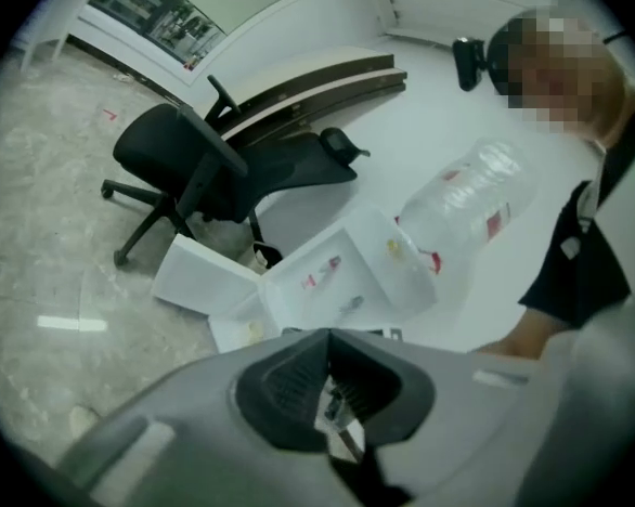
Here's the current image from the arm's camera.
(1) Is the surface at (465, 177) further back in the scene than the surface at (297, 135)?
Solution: no
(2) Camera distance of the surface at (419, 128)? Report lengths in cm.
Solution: 77.7
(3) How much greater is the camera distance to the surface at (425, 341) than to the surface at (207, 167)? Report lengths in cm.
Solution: 26.9
